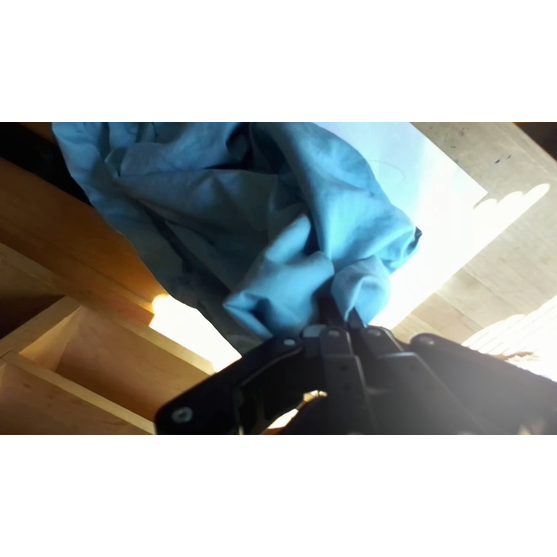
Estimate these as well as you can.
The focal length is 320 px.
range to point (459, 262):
16 in.
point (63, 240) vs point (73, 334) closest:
Point (73, 334).
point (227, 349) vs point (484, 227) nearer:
Point (484, 227).
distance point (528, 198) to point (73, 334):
20 in.
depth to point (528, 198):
14 in.
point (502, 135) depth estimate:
13 in.
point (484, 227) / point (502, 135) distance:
4 in.
